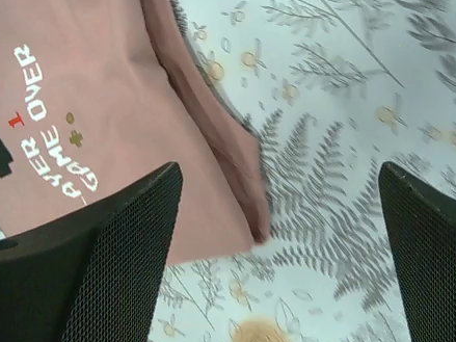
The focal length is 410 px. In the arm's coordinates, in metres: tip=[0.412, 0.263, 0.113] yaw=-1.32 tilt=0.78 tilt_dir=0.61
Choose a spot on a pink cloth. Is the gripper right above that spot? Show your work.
Pink cloth: pixel (80, 91)
Going straight down, the gripper lands at: (335, 126)
Offset right in the picture ≈ -0.157 m
Offset up in the picture ≈ 0.019 m
Picture right, in the arm's axes = (cos(yaw), sin(yaw)) = (cos(-1.32), sin(-1.32)) = (0.248, -0.969)
Picture up, in the arm's axes = (-sin(yaw), cos(yaw)) = (0.969, 0.248)
Move = offset right × picture right + offset up × picture up = -0.157 × (0.248, -0.969) + 0.019 × (0.969, 0.248) = (-0.021, 0.157) m
New position = tip + move = (0.412, 0.263) + (-0.021, 0.157) = (0.391, 0.420) m
Length of the move = √((-0.021)² + 0.157²) = 0.158 m
Lined up (within 0.02 m)? 0.158 ≥ 0.02, so no
